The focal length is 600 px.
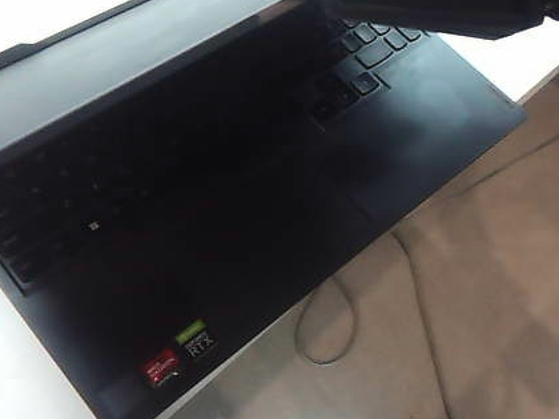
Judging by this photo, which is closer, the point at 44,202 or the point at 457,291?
the point at 44,202

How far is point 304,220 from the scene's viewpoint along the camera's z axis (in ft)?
1.27

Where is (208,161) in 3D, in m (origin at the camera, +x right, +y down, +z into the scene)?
(-0.046, -0.031, 0.401)

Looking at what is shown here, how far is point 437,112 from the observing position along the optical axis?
439 mm

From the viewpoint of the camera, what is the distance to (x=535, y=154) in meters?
1.39

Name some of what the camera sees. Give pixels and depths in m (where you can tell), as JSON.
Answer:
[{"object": "laptop", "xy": [230, 232], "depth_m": 0.378}, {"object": "thin cable", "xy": [326, 327]}, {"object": "keypad", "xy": [360, 61], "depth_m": 0.457}, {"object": "lid", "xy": [99, 72]}]

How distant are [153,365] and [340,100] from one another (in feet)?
0.73

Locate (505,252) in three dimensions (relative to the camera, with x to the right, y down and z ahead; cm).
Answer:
(48.3, 9.1, 125.8)

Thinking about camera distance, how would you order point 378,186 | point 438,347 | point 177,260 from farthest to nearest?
point 438,347
point 378,186
point 177,260

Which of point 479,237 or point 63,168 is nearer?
point 63,168

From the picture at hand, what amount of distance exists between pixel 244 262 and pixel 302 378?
2.591ft

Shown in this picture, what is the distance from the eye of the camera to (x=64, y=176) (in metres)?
0.39

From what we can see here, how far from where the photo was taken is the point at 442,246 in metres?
1.25

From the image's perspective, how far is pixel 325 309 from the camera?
46.17 inches

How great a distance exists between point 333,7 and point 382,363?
3.179 ft

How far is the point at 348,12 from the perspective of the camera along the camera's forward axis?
0.815 ft

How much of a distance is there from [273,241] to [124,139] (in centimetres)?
11.9

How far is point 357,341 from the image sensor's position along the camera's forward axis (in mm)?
1144
